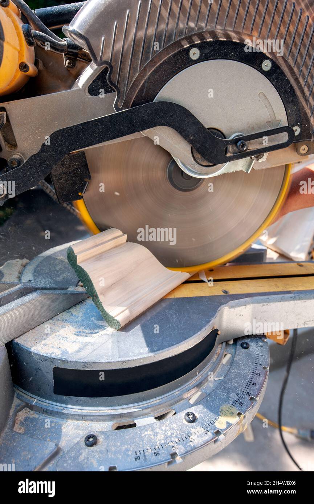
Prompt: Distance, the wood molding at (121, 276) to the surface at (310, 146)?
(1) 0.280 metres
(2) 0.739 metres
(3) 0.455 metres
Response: (1)

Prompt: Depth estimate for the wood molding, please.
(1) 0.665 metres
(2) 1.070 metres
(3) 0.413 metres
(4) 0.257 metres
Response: (1)

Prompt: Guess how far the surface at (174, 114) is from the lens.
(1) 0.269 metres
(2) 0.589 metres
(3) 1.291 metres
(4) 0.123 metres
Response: (2)

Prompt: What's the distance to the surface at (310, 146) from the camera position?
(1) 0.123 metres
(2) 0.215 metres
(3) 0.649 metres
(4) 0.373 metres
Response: (3)

